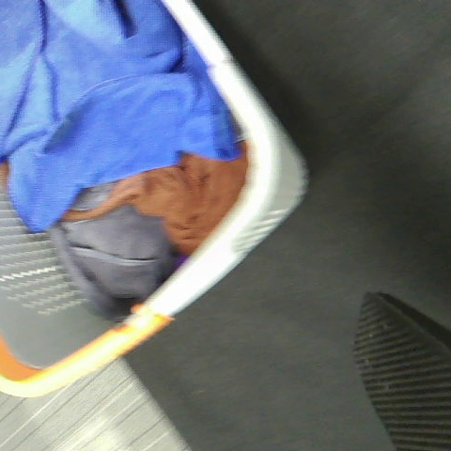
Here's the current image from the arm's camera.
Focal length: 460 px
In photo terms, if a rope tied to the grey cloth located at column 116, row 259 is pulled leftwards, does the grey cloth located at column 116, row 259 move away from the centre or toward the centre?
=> away from the centre
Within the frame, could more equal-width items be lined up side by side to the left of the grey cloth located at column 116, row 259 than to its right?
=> no
